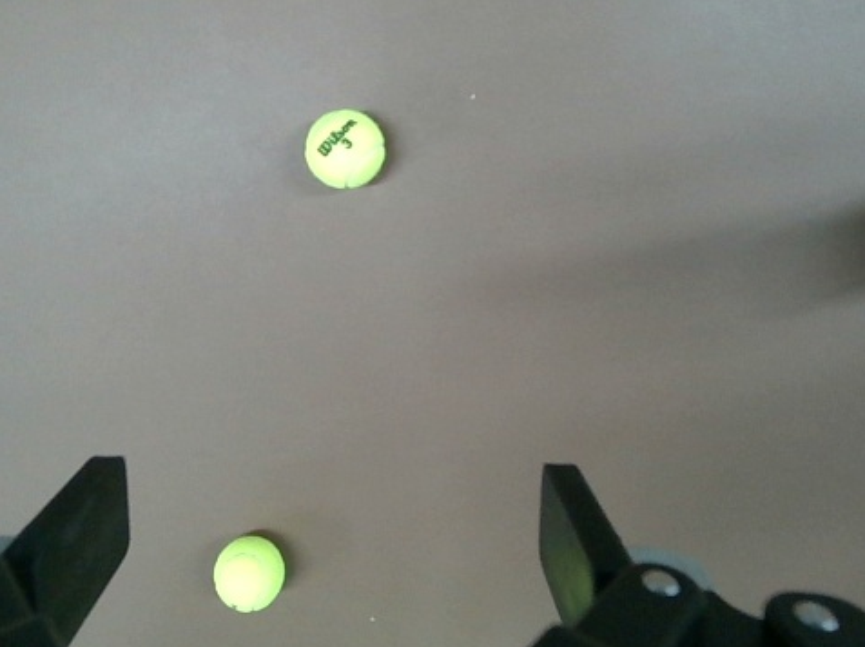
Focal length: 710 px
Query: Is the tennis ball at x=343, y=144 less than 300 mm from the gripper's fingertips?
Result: Nope
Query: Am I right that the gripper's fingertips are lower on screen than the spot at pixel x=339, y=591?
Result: Nope
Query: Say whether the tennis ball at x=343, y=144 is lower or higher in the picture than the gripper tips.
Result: Higher
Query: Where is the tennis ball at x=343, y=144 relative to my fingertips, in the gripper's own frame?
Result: 20 mm to the left, 103 mm up, 432 mm forward
